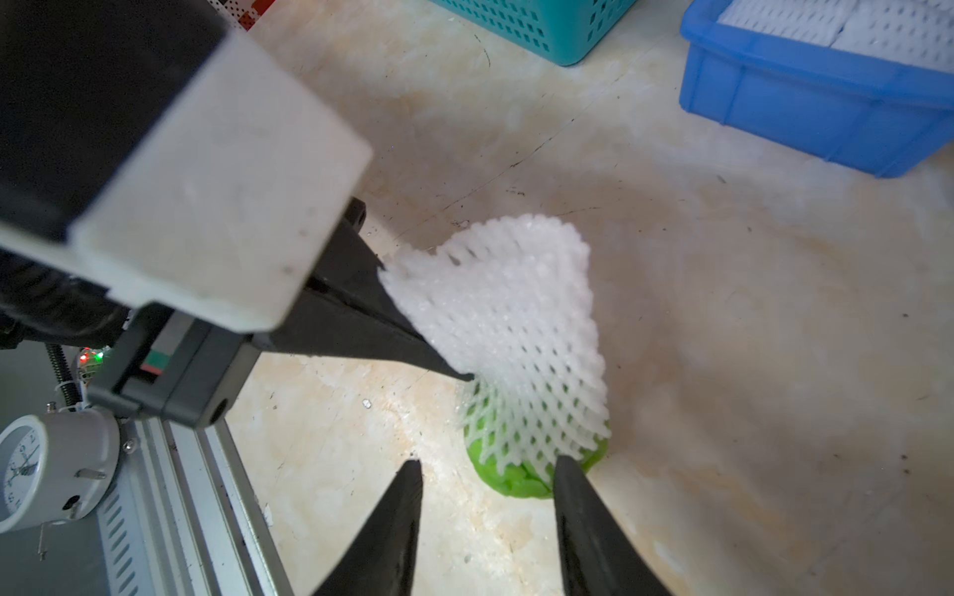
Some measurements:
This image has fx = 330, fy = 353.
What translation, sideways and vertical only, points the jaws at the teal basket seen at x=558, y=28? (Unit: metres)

I'd say 0.051 m to the right and 0.138 m up.

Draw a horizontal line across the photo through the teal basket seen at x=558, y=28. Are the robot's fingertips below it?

Yes.

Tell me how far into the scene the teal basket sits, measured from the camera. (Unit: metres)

About 0.230 m.

